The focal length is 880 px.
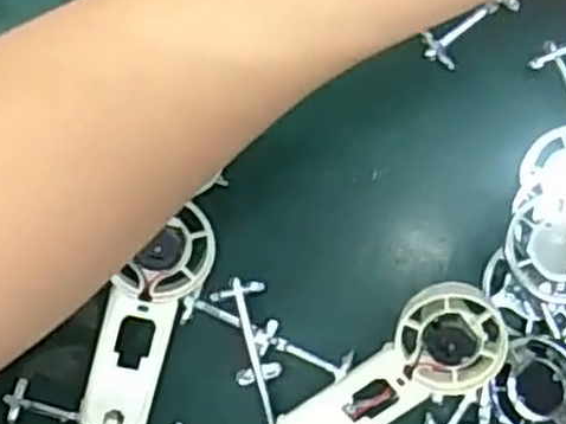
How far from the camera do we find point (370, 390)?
1.023 ft

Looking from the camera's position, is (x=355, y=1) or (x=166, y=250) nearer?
(x=355, y=1)

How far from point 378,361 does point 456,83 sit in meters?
0.109

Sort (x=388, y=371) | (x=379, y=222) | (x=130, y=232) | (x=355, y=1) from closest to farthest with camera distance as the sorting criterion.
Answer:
(x=355, y=1) → (x=130, y=232) → (x=388, y=371) → (x=379, y=222)

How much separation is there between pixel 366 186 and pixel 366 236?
19 millimetres

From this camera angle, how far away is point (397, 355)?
306 mm

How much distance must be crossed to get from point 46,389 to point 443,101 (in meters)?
0.192

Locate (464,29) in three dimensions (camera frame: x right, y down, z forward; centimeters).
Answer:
(6.9, -6.9, 33.4)

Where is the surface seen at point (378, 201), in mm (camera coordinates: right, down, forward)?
(37, -4, 338)

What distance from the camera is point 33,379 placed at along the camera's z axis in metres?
0.359

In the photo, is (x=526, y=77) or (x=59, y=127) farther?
(x=526, y=77)

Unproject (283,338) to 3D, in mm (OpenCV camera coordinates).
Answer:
(0, 48, 338)

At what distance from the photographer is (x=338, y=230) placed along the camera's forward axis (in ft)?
1.120

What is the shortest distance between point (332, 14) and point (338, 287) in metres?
0.135

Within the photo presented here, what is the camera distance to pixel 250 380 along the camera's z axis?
0.327 m

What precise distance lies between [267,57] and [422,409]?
0.156 m

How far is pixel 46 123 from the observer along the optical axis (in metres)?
0.235

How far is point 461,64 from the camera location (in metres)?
0.333

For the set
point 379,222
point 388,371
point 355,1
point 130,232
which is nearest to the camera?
point 355,1

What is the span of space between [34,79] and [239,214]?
0.121 m

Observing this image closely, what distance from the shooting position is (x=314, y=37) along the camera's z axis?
0.757ft

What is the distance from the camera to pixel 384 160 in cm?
33.8
